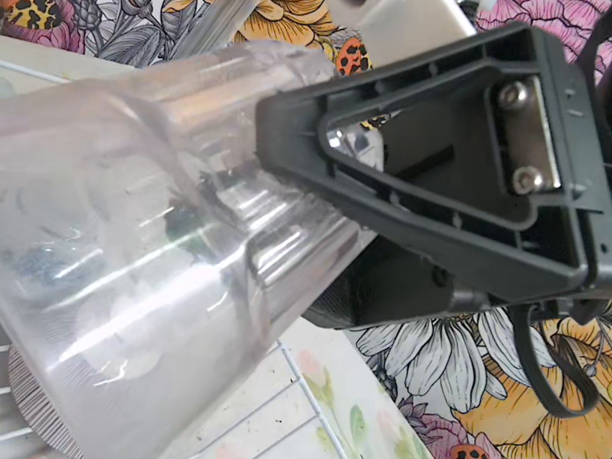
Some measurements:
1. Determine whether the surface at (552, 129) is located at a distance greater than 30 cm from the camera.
No
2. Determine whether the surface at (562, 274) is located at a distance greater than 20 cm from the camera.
No
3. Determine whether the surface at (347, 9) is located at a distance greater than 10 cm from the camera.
Yes
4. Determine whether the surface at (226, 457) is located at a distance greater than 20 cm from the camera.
Yes
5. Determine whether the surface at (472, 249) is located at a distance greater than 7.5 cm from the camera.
Yes
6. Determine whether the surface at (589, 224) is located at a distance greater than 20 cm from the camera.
No
